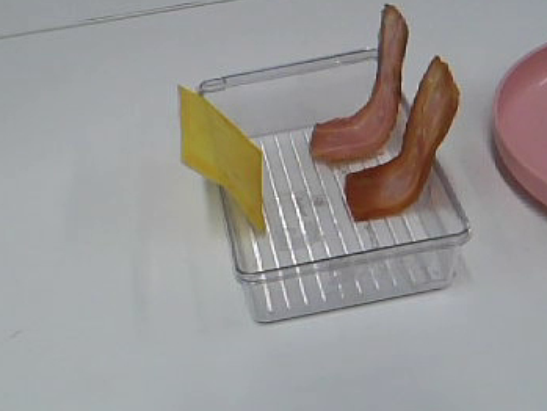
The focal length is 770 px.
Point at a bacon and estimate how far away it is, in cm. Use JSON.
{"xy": [355, 137], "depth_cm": 53.5}
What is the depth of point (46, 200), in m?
0.544
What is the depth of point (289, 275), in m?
0.435
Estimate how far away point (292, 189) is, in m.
0.530
